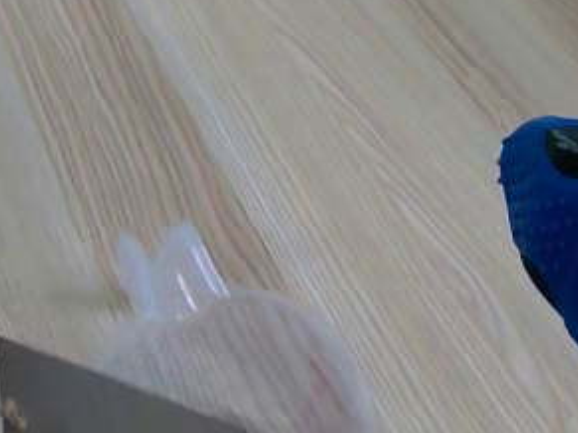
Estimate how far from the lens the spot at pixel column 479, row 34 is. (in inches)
Looks like 19.3 inches.
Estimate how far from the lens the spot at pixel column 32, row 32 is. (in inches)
Looks like 17.6 inches.
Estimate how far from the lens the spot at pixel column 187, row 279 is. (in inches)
Looks like 11.6 inches.
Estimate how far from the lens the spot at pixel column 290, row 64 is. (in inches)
Looks like 18.0 inches.
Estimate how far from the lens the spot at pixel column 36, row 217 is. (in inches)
Looks like 15.0 inches.
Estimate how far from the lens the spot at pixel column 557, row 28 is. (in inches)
Looks like 19.7 inches.
